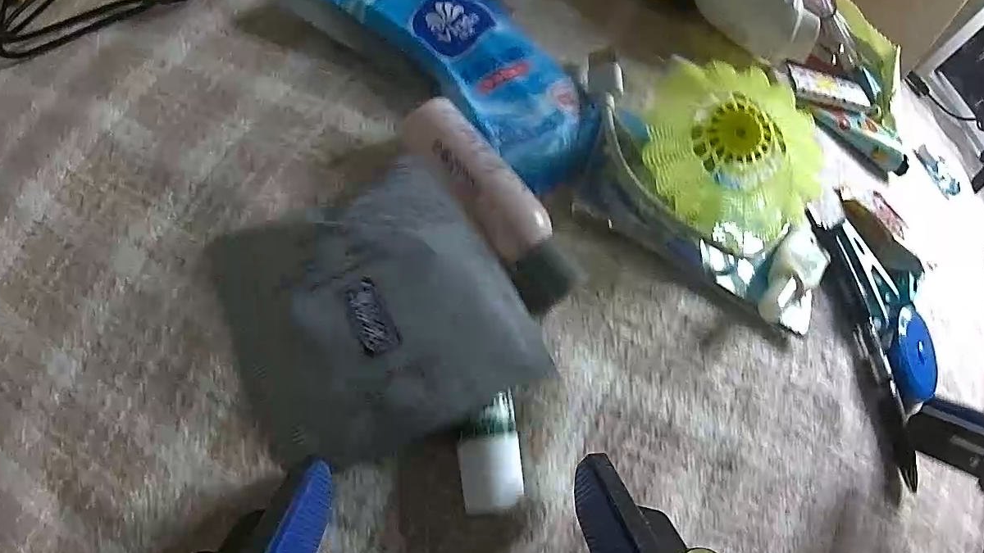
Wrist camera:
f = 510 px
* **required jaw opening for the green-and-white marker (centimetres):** 1.5
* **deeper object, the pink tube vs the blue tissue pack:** blue tissue pack
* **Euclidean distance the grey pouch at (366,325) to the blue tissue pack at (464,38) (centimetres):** 11.4
